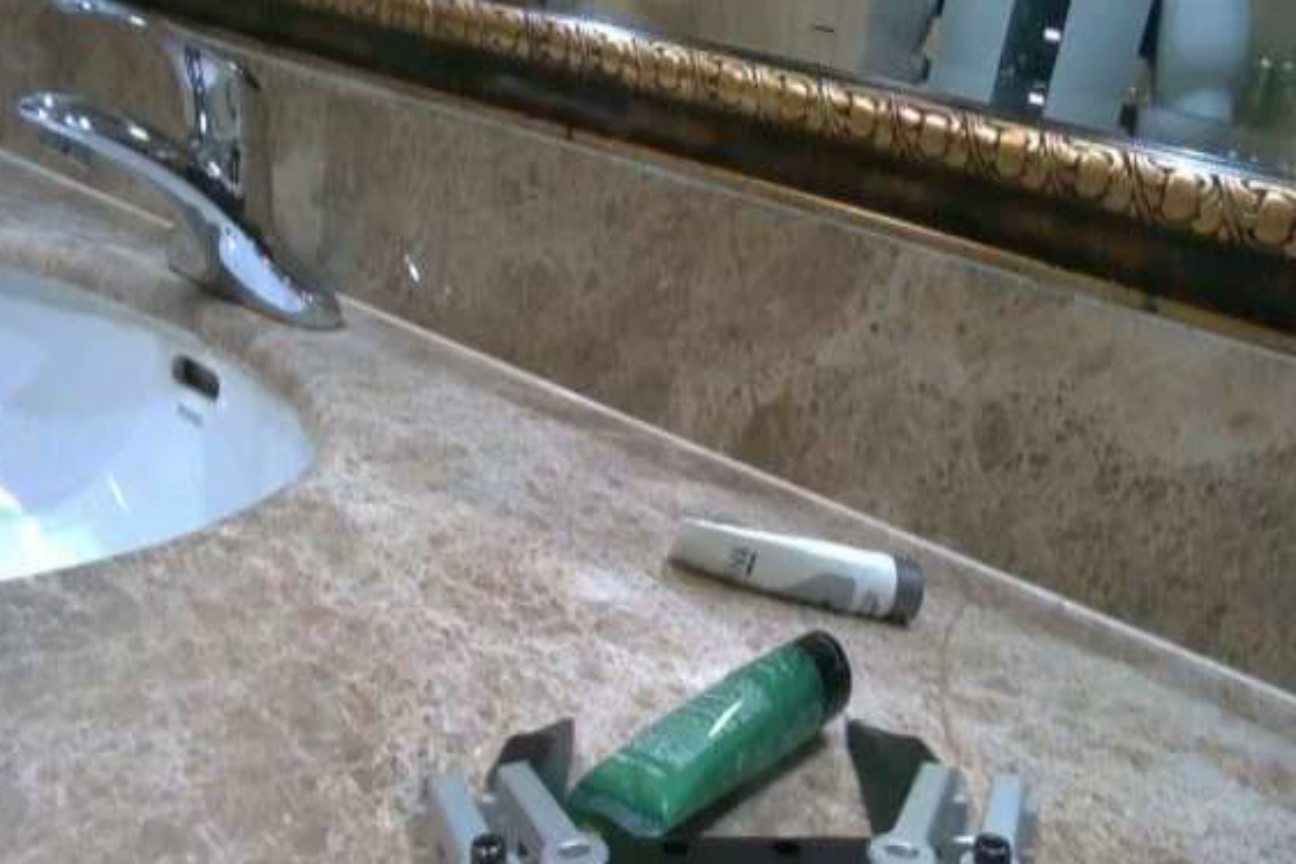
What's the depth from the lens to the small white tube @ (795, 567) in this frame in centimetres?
about 33 cm

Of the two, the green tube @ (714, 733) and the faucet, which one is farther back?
the faucet

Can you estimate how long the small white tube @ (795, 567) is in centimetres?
about 11 cm

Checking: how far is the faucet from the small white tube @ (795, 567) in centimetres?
about 42 cm

